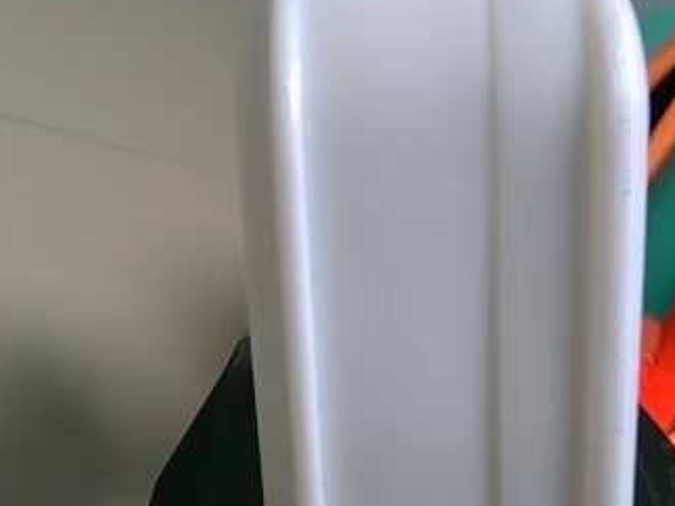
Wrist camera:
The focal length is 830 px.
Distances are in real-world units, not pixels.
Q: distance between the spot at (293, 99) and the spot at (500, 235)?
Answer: 18 millimetres
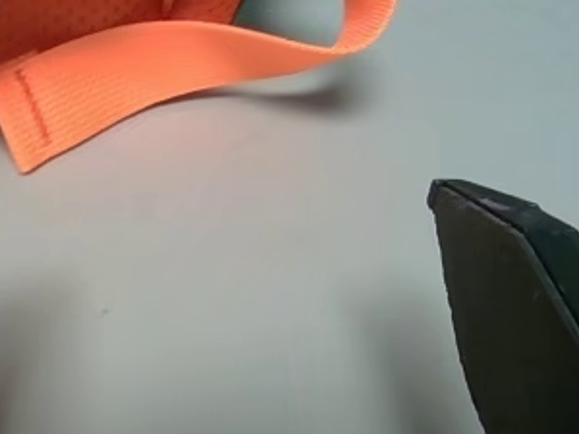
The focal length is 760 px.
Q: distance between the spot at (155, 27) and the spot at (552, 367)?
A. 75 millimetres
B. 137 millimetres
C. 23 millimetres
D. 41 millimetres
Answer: B
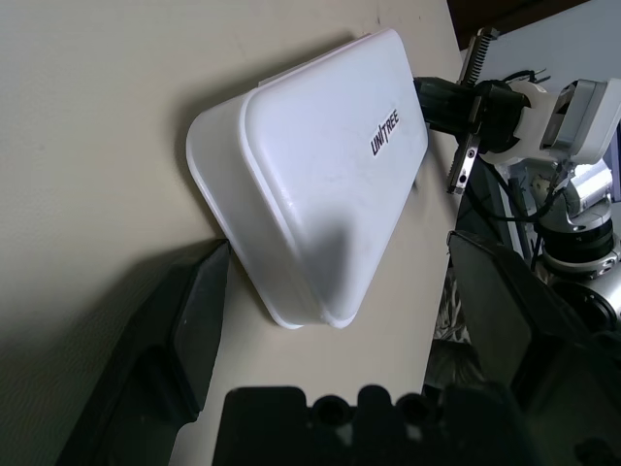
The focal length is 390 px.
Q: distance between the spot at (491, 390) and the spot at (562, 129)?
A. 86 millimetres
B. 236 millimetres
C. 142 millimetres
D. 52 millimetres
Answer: B
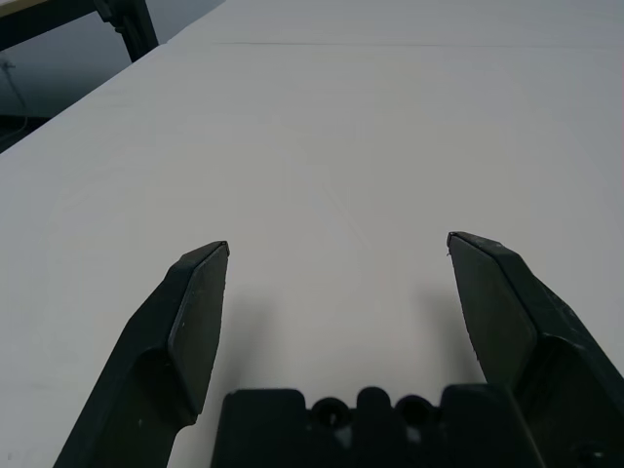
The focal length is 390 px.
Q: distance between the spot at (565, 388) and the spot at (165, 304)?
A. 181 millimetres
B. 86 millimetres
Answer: B
